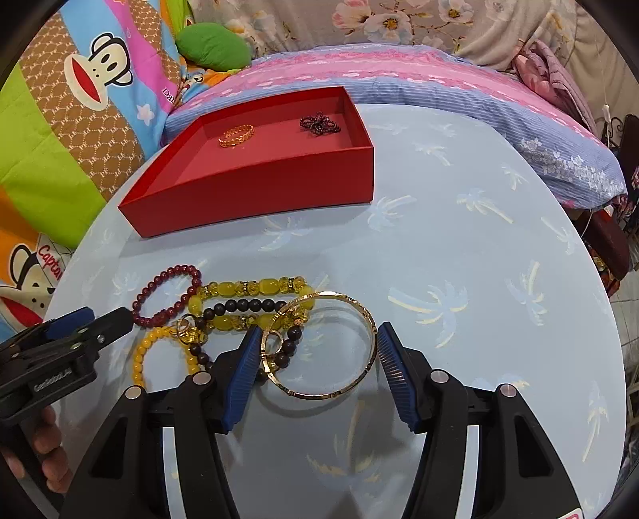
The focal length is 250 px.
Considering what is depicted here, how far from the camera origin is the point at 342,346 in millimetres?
132

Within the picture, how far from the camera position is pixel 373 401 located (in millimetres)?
112

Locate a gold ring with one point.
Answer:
[236,134]

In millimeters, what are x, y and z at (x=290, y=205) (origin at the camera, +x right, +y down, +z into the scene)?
(-24, -51, 194)

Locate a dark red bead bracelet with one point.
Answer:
[143, 298]

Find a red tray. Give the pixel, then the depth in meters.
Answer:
(255,192), 0.181 meters

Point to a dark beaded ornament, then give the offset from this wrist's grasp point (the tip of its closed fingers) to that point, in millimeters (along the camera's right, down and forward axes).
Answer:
(319, 124), offset (-3, -231, 164)

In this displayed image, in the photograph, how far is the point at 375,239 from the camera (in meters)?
0.172

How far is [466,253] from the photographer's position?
0.505ft

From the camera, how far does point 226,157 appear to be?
0.950 ft

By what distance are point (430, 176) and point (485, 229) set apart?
0.078 meters

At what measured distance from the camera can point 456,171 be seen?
211 millimetres

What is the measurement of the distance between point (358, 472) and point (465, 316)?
0.349 ft

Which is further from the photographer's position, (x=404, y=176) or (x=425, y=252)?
(x=404, y=176)

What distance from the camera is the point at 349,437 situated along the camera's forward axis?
102 millimetres

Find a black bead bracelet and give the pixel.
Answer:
[239, 306]

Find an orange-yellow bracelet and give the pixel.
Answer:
(140, 355)

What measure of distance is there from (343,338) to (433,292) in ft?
0.204

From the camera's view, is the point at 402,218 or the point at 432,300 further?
the point at 402,218

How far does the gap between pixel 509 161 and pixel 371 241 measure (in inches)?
9.28

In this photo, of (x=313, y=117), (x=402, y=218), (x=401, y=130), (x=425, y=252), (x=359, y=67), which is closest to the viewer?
(x=425, y=252)

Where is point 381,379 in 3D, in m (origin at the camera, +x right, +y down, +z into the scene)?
(0.032, 0.058, 0.117)

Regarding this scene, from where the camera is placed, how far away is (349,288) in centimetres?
15.3
